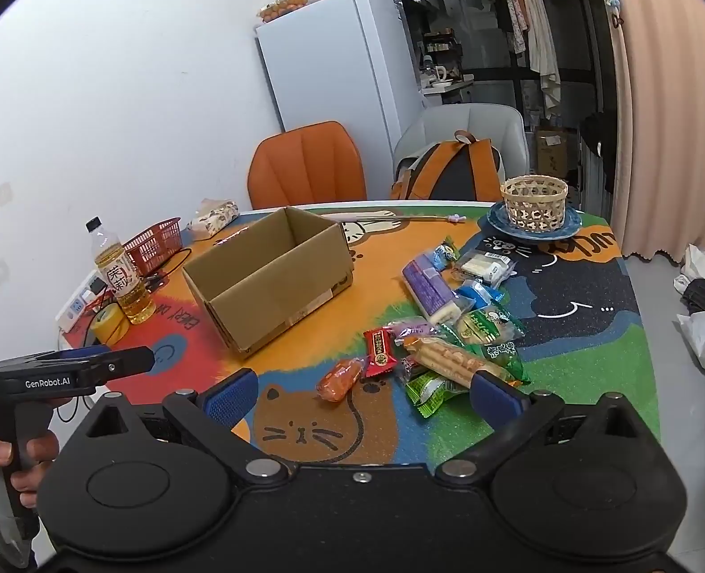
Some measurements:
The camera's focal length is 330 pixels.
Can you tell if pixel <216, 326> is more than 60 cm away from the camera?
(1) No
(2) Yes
(1) No
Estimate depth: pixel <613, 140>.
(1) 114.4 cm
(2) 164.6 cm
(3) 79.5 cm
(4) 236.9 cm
(1) 114.4 cm
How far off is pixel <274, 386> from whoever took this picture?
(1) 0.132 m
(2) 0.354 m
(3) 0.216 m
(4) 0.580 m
(2) 0.354 m
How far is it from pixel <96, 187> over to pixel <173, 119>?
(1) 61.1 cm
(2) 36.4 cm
(2) 36.4 cm
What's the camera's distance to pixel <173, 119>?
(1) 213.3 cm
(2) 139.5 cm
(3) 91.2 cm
(3) 91.2 cm
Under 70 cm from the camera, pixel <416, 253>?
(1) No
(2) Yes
(2) Yes
